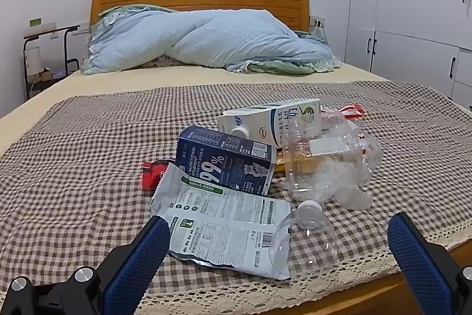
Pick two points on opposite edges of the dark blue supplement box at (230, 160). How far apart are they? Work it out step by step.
True size ≈ 13.1 cm
Edge pixels: (177, 146), (273, 173)
Size in pixels = √((273 − 177)² + (173 − 146)²) = 100 px
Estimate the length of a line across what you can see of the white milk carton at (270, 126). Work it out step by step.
True size ≈ 7.2 cm
Edge pixels: (267, 104), (274, 146)
Size in pixels = √((274 − 267)² + (146 − 104)²) = 43 px
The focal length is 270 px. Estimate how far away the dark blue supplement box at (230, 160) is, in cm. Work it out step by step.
Distance from the camera = focal length × true size / size in pixels = 270 × 13.1 / 100 = 35.4 cm
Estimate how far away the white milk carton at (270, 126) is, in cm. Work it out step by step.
Distance from the camera = focal length × true size / size in pixels = 270 × 7.2 / 43 = 45.2 cm
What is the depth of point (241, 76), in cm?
117.2
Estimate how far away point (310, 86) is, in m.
1.034
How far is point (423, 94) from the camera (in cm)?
93.4
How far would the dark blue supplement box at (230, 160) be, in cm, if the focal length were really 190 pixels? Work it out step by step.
Distance from the camera = focal length × true size / size in pixels = 190 × 13.1 / 100 = 24.9 cm
